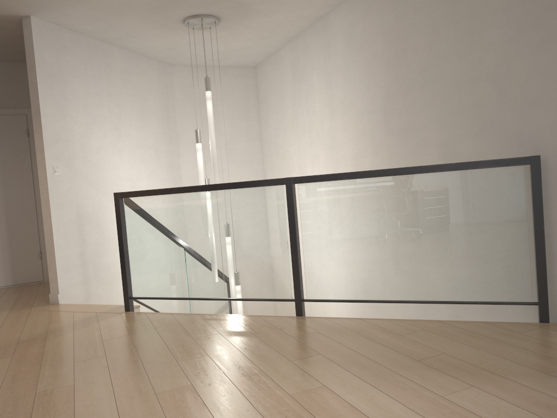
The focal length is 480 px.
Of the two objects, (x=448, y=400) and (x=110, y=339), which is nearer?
(x=448, y=400)

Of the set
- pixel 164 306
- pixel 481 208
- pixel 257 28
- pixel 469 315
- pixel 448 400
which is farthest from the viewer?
pixel 257 28

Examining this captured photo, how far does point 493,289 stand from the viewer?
3.00 meters

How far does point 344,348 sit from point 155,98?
14.9ft

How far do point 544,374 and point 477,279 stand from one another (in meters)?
0.91

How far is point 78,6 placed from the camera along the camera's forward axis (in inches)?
171

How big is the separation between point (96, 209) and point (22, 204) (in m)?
1.42

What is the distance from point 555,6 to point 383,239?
5.53 feet

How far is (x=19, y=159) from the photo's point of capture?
5.85 metres

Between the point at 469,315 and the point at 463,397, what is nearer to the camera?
the point at 463,397

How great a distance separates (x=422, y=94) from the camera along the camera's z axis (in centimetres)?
383

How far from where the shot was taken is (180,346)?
118 inches

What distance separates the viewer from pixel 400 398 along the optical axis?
2.06m

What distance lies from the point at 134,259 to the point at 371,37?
286cm

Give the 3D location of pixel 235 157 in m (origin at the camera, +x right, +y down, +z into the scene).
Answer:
(-0.62, -0.74, 6.92)

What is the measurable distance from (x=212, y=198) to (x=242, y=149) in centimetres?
336

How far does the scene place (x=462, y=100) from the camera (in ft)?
11.3

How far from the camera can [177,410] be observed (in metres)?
2.12

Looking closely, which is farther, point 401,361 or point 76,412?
point 401,361

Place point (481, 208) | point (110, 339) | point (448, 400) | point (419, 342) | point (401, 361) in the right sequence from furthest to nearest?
point (110, 339)
point (481, 208)
point (419, 342)
point (401, 361)
point (448, 400)

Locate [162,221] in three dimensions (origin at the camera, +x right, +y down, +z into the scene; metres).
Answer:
(-0.93, 0.10, 3.88)

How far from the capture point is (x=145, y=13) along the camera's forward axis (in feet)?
15.2

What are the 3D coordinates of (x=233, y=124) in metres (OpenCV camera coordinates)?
(-0.64, -1.21, 6.90)
